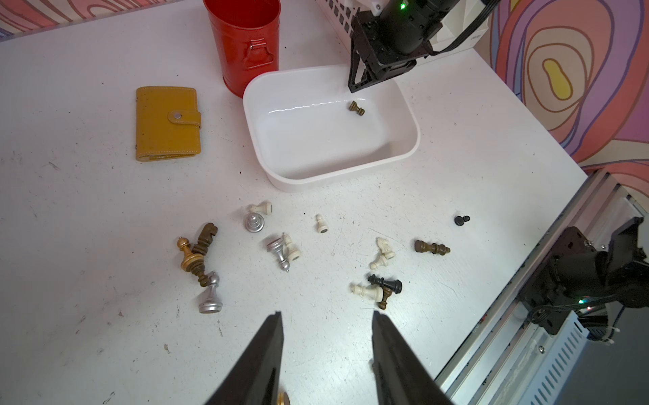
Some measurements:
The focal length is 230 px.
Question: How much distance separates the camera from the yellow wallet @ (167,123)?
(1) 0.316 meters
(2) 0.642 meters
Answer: (1) 0.316 meters

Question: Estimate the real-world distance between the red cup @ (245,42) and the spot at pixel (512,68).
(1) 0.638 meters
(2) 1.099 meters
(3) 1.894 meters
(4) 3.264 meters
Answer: (1) 0.638 meters

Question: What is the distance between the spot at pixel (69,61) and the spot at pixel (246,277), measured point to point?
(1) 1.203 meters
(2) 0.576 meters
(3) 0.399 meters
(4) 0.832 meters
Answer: (3) 0.399 meters

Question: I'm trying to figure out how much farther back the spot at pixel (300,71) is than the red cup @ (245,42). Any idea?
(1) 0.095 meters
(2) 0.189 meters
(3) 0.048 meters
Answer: (3) 0.048 meters

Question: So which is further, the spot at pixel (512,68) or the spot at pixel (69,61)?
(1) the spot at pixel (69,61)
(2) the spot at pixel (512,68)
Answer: (2) the spot at pixel (512,68)

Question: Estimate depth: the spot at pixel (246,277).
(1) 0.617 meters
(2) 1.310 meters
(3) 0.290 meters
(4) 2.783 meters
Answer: (3) 0.290 meters

